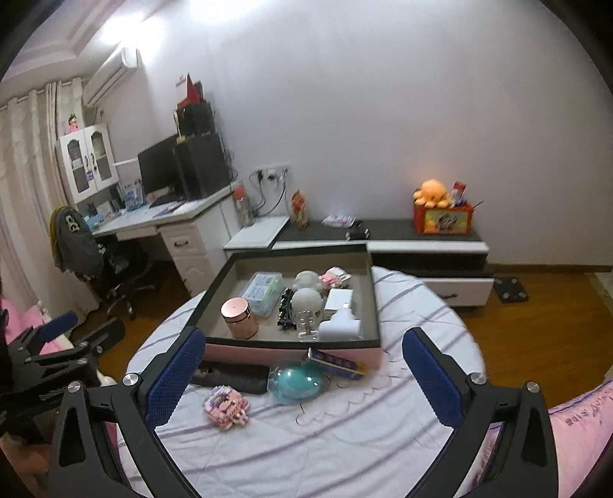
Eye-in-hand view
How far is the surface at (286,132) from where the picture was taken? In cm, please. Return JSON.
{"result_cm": 126.6}
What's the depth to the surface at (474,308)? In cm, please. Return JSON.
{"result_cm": 111.7}
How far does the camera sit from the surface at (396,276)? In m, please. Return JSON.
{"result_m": 0.430}
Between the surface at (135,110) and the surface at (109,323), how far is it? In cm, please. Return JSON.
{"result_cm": 225.2}
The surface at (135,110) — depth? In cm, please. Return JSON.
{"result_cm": 134.6}
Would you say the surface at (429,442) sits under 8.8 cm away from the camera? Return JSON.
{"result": false}
